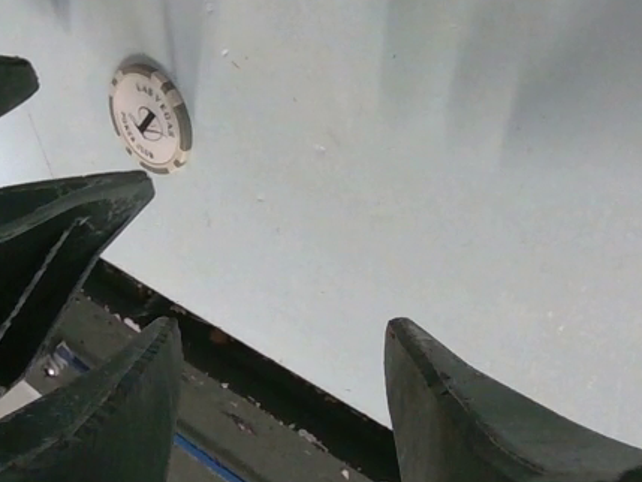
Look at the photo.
Q1. From the grey chip near (x=150, y=117), how far is the point at (x=172, y=282)?
A) 5.1 centimetres B) 7.4 centimetres
A1. B

Q2. How far is the grey chip near (x=150, y=117) from me, looking through this camera?
A) 48.0 centimetres B) 102.1 centimetres C) 217.0 centimetres D) 22.6 centimetres
A2. D

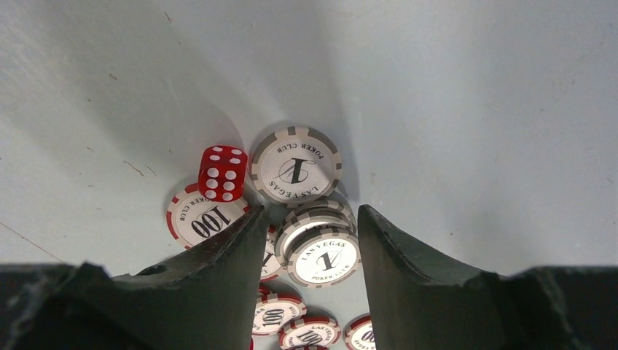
Q3. From the point at (x=205, y=157), how far is the table near (x=452, y=87)?
A) 10.4 centimetres B) 46.6 centimetres C) 28.3 centimetres D) 17.1 centimetres
A3. A

Q4. How far is the table near (x=452, y=87) from me, looking through this camera?
A) 6.5 centimetres B) 13.0 centimetres
A4. B

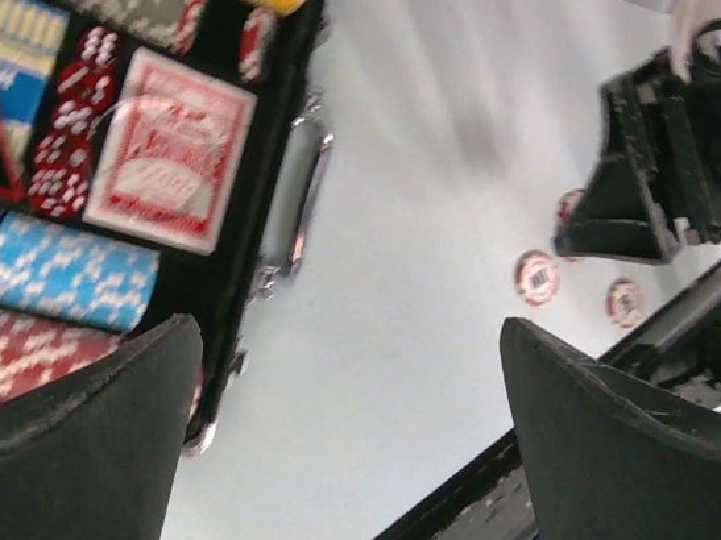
Q5. From the card deck near (x=170, y=150), how far is the point at (x=559, y=473)?
A) 14.2 centimetres B) 4.9 centimetres C) 8.3 centimetres D) 24.4 centimetres
A5. D

Q6. How far is the point at (x=610, y=207) from me, looking through this camera?
A) 4.5 centimetres B) 8.7 centimetres C) 16.7 centimetres D) 32.2 centimetres
A6. D

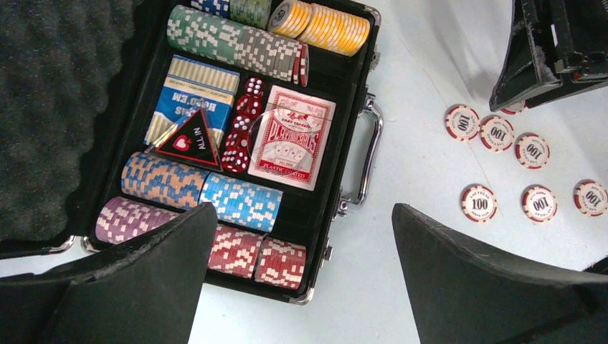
Q7. From the black triangular marker near (x=191, y=136), how far is the open black foam-lined case near (x=65, y=107)?
A) 1.5 centimetres B) 9.4 centimetres C) 5.2 centimetres D) 2.8 centimetres
A7. B

Q8. How far is the point at (x=168, y=294) from me, looking through this camera?
A) 103.9 centimetres B) 47.3 centimetres C) 21.5 centimetres D) 9.8 centimetres
A8. D

